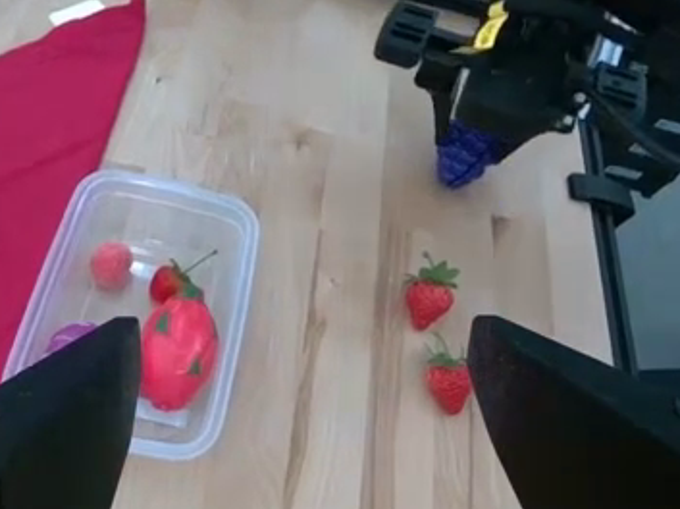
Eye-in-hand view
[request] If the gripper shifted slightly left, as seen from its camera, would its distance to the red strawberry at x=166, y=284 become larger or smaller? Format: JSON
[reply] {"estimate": "smaller"}
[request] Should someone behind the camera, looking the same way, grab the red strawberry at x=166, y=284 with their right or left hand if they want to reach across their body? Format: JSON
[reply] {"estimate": "right"}
